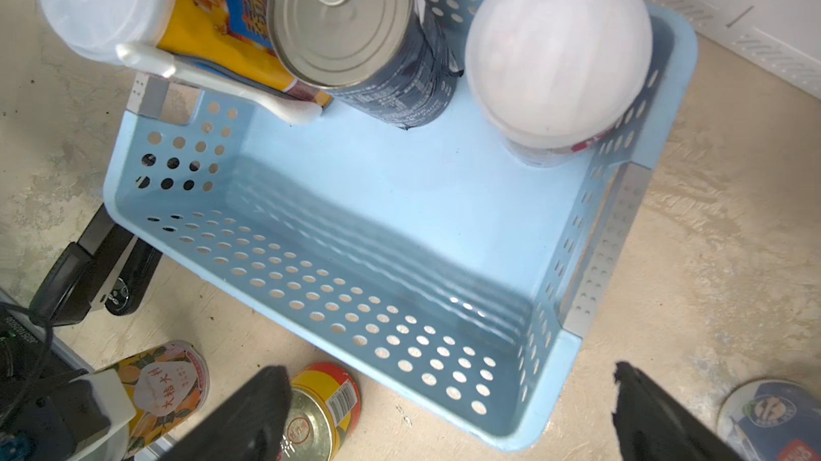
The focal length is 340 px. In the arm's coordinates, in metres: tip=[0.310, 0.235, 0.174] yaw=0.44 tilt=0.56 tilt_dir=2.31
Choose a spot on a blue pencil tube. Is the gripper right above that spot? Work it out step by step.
Blue pencil tube: at (813, 443)
Spot straight below the gripper: (492, 285)
Gap right in the image: about 0.161 m
Gap up in the image: about -0.057 m
Image right, in the arm's axes = (cos(yaw), sin(yaw)) = (cos(0.44), sin(0.44)) = (0.905, 0.426)
Image up, in the arm's axes = (-sin(yaw), cos(yaw)) = (-0.426, 0.905)
Move = gap right * image right + gap up * image up = 0.161 * (0.905, 0.426) + (-0.057) * (-0.426, 0.905) = (0.170, 0.017) m
Goal = tip + move = (0.310, 0.235) + (0.170, 0.017) = (0.480, 0.252) m
Distance to move = sqrt(0.170^2 + 0.017^2) = 0.171 m
Lined up (within 0.02 m)? 0.171 >= 0.02, so no
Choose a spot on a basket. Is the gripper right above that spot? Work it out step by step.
Basket: at (294, 295)
Spot straight below the gripper: (492, 285)
Gap right in the image: about -0.121 m
Gap up in the image: about -0.002 m
Image right, in the arm's axes = (cos(yaw), sin(yaw)) = (cos(0.44), sin(0.44)) = (0.905, 0.426)
Image up, in the arm's axes = (-sin(yaw), cos(yaw)) = (-0.426, 0.905)
Move = gap right * image right + gap up * image up = -0.121 * (0.905, 0.426) + (-0.002) * (-0.426, 0.905) = (-0.109, -0.053) m
Goal = tip + move = (0.310, 0.235) + (-0.109, -0.053) = (0.201, 0.182) m
Distance to move = sqrt((-0.109)^2 + (-0.053)^2) = 0.121 m
Lined up (within 0.02 m)? 0.121 >= 0.02, so no
